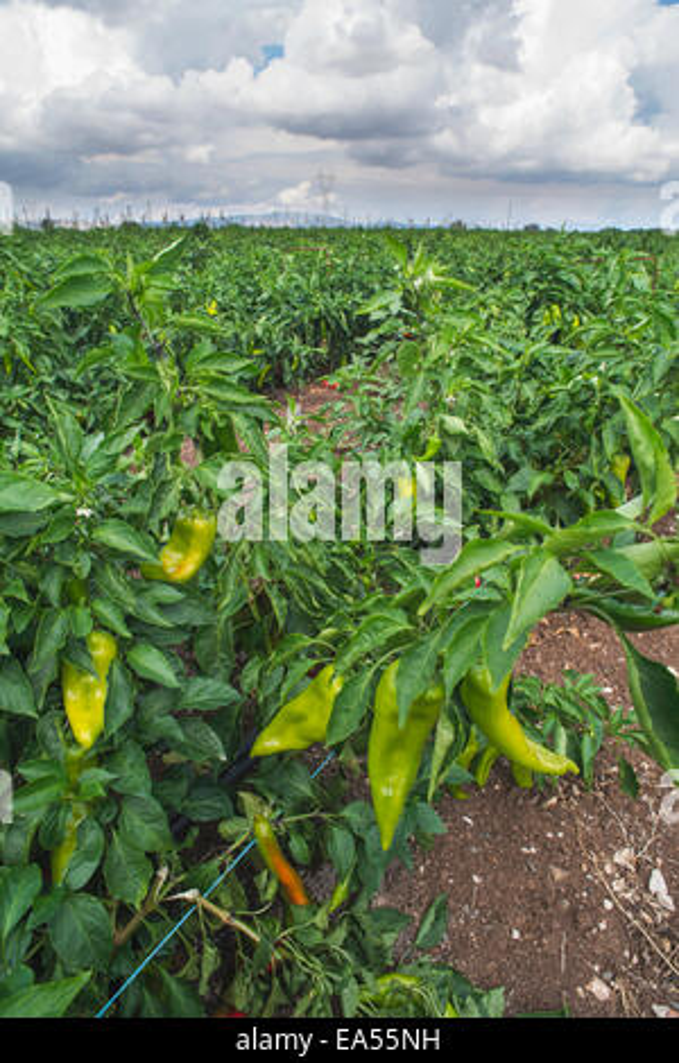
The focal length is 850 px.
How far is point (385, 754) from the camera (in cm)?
61.2
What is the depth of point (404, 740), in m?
0.605
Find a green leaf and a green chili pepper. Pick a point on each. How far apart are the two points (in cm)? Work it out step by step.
Green leaf: at (469, 568), depth ≈ 48.7 cm
Green chili pepper: at (397, 749), depth ≈ 61.0 cm
Gap across the image ≈ 13.9 cm
Depth gap = 61.0 − 48.7 = 12.3 cm
Total distance = √(gap across the image² + depth gap²) = √(13.9² + 12.3²) = 18.6 cm
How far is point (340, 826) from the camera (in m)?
0.780
